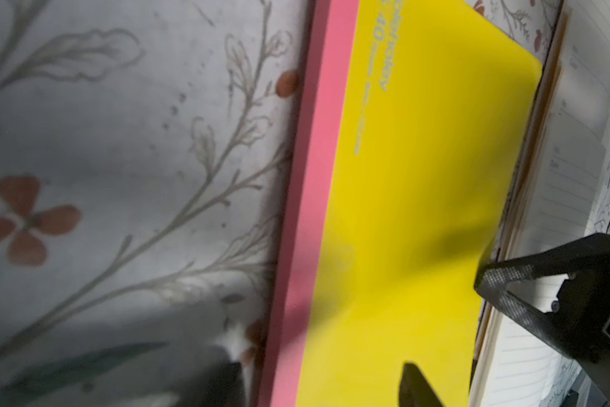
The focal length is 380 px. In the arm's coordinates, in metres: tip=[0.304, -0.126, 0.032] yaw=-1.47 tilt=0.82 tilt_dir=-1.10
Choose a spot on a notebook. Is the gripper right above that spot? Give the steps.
Notebook: pixel (419, 85)
Spot straight below the gripper: (291, 360)
Offset right in the image: about 0.055 m
Offset up in the image: about 0.069 m
Image right, in the arm's axes = (cos(yaw), sin(yaw)) = (cos(-1.47), sin(-1.47)) = (0.101, -0.995)
Image up, in the arm's axes = (-sin(yaw), cos(yaw)) = (0.995, 0.101)
Move = offset right * image right + offset up * image up = 0.055 * (0.101, -0.995) + 0.069 * (0.995, 0.101) = (0.074, -0.048) m
Goal = tip + move = (0.304, -0.126) + (0.074, -0.048) = (0.378, -0.174) m
Distance to move = sqrt(0.074^2 + (-0.048)^2) = 0.088 m
Lined up (within 0.02 m)? 0.088 >= 0.02, so no
